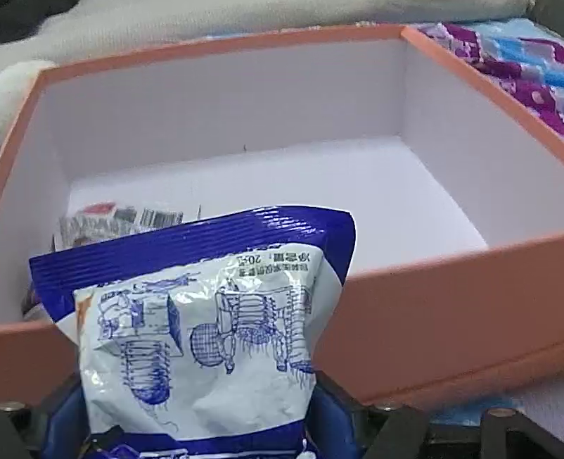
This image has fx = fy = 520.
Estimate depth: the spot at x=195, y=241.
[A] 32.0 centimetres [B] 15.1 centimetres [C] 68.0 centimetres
[B]
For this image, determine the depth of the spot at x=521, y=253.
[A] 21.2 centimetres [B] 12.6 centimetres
[A]
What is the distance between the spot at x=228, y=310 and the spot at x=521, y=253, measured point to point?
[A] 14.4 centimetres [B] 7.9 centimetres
[A]
